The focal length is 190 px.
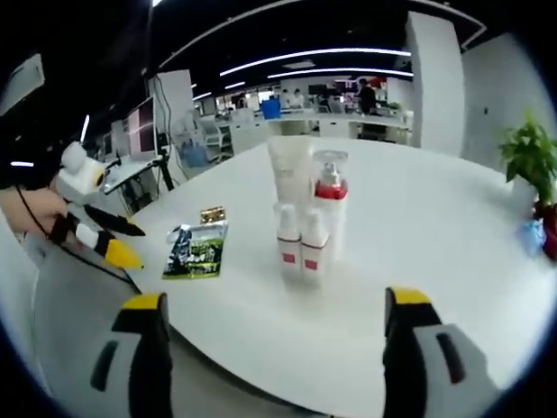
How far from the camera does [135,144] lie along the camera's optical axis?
64.4 centimetres

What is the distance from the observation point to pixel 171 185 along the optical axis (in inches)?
31.79

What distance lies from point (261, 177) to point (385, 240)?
430 millimetres

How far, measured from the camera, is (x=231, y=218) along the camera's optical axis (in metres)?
0.42

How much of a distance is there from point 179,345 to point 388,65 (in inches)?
253.85

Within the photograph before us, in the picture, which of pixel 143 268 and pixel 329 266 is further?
pixel 143 268

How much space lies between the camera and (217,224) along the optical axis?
0.41 meters

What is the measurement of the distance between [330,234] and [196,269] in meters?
0.22

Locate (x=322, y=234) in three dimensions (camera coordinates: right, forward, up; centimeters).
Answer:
(4.6, 19.6, -2.7)

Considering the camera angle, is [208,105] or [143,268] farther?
[208,105]

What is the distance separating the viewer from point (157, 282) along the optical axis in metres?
0.27

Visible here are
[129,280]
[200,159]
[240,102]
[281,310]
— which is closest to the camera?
[281,310]

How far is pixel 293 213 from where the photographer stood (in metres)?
0.20

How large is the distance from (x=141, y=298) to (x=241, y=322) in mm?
162

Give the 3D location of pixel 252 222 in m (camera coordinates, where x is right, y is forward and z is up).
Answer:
(-0.054, 0.398, -0.030)

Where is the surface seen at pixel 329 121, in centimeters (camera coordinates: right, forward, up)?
(64.7, 215.0, 111.2)

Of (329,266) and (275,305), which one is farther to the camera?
(329,266)

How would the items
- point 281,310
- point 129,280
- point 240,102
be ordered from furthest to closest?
1. point 240,102
2. point 129,280
3. point 281,310

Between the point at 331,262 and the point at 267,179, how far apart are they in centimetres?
38.8

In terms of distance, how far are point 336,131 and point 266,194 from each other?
6.710 ft

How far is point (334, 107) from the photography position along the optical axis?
3229mm

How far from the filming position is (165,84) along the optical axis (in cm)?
317.9

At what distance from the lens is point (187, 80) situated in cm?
359.8
